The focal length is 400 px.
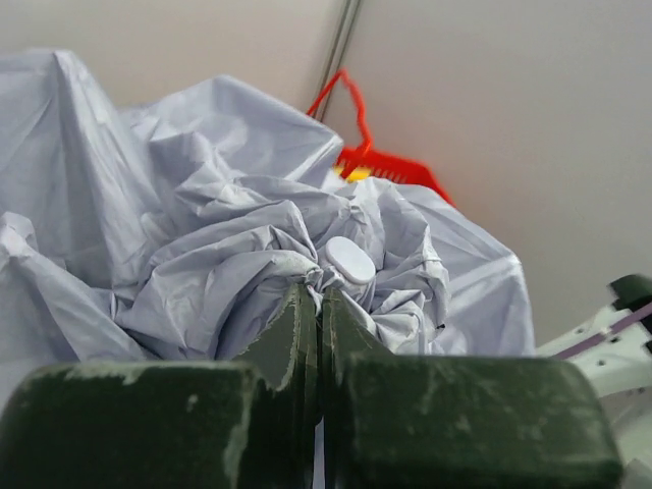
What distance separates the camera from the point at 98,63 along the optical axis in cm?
53.2

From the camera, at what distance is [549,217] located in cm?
71.2

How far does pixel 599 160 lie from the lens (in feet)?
2.102

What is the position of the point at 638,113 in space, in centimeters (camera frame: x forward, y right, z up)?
(59.4, 46.8, 20.0)

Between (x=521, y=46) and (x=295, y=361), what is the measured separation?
2.492 feet

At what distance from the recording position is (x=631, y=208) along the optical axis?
2.079 ft

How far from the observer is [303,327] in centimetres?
10.1

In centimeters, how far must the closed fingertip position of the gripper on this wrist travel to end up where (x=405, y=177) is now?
73.9

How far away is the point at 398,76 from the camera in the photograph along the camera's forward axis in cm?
80.9

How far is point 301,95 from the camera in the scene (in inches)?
34.75

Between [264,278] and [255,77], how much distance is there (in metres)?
0.707

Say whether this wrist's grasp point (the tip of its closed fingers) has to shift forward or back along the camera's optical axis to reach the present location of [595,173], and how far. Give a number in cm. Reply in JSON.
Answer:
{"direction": "forward", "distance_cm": 50.0}

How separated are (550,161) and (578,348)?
17.34 inches

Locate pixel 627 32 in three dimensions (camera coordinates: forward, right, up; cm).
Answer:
(57.6, 43.6, 31.2)

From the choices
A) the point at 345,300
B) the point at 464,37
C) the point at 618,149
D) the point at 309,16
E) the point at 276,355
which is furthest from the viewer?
the point at 309,16

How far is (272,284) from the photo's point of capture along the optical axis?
0.142 meters

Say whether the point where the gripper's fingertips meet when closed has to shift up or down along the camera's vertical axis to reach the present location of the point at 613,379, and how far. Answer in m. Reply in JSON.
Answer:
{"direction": "down", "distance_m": 0.093}

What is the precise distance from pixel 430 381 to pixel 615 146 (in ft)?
2.486

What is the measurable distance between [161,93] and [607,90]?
695 mm

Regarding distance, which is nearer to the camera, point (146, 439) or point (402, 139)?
point (146, 439)

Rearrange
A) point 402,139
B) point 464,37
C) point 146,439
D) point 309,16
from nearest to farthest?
1. point 146,439
2. point 464,37
3. point 309,16
4. point 402,139

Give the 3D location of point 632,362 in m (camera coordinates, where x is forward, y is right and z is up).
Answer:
(0.321, 0.248, -0.094)

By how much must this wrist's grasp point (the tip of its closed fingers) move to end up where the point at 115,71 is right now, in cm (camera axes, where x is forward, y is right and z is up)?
(40.6, -29.4, 26.4)

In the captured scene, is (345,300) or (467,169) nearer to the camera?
(345,300)

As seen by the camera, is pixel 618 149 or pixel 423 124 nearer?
pixel 618 149

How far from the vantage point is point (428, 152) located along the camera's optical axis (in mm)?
819

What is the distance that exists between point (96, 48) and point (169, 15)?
0.115 meters
